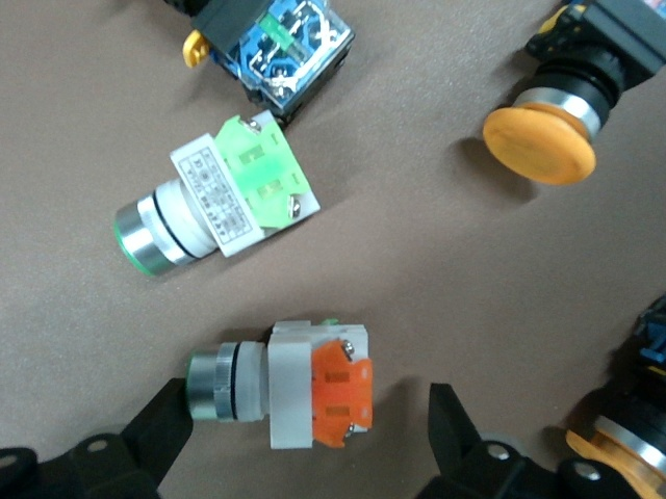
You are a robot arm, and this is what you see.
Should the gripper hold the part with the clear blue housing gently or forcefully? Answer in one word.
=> Gently
How far away from the viewer does the orange cap at [557, 120] sit in inches? Tell me briefly.
=> Looks like 4.9 inches.
I'd like the distance from the camera to the orange block at [281, 386]. [inches] Answer in a sentence.
=> Its depth is about 5.1 inches.
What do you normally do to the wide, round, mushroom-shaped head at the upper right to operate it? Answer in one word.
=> Press
From this vantage point, how far off is the green block at [260, 172] in inches? Tell me briefly.
=> Depth: 4.9 inches.
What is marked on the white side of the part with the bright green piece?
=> A printed black grid diagram
Estimate the distance from the camera to the surface at [551, 474]. [inches] Answer in a sentence.
=> The depth is 4.1 inches.
